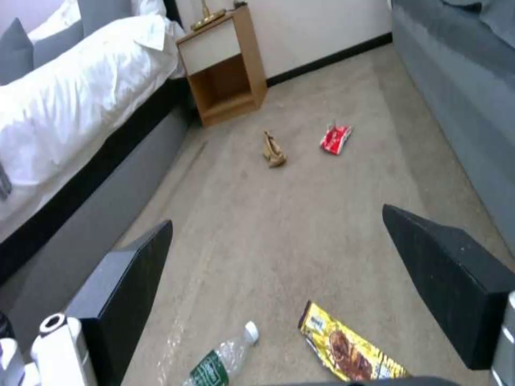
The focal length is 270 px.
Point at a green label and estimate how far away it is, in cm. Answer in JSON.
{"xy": [216, 361], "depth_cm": 49.9}
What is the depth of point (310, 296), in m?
0.60
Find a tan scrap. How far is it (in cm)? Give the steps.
Pixel: (273, 150)
Edges: (264, 138), (280, 166)
Size in the image = √((280 − 264)² + (166 − 138)²) = 32 px
Actual size ≈ 14.0 cm
Distance from the camera = focal length × actual size ÷ size in the image = 270 × 14.0 ÷ 32 = 118.1 cm
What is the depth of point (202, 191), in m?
1.16
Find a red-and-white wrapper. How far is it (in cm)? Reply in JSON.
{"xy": [336, 139], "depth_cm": 101.0}
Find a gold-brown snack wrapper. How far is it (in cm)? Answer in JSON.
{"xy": [348, 350], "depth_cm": 47.8}
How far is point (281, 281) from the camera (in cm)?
66.2
